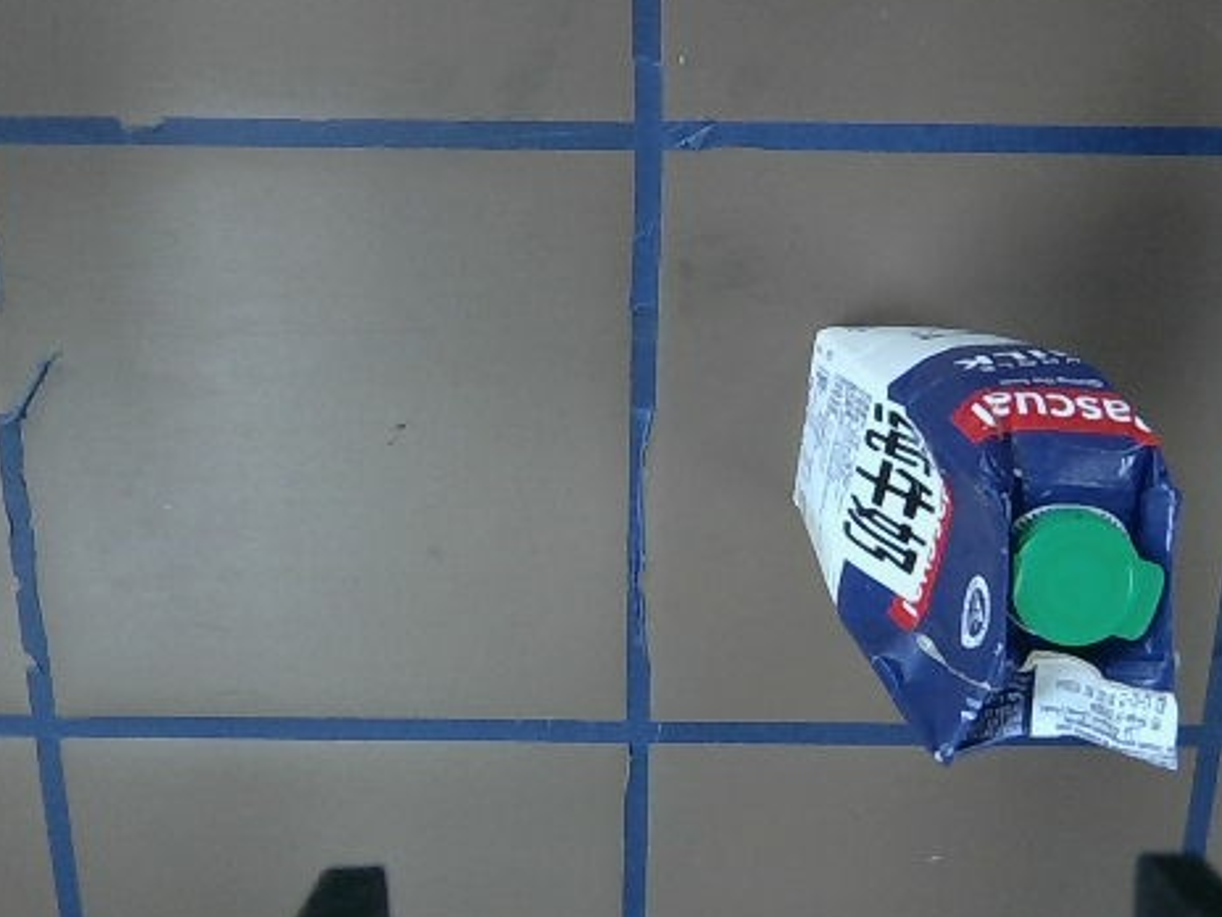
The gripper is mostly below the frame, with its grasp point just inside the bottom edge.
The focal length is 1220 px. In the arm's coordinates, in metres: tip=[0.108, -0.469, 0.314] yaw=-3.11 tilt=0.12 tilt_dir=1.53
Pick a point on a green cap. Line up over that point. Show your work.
Green cap: pixel (1083, 588)
Going straight down, the gripper lands at: (703, 424)
Error right in the image ≈ 0.085 m
Error up in the image ≈ -0.004 m
Image right, in the arm's axes = (cos(yaw), sin(yaw)) = (cos(-3.11), sin(-3.11)) = (-1.000, -0.032)
Image up, in the arm's axes = (-sin(yaw), cos(yaw)) = (0.032, -1.000)
Move = error right × image right + error up × image up = 0.085 × (-1.000, -0.032) + (-0.004) × (0.032, -1.000) = (-0.085, 0.001) m
Target = tip + move = (0.108, -0.469) + (-0.085, 0.001) = (0.023, -0.468) m
Distance to move = √((-0.085)² + 0.001²) = 0.085 m
Lined up to begin with (within 0.02 m)? 0.085 ≥ 0.02, so no
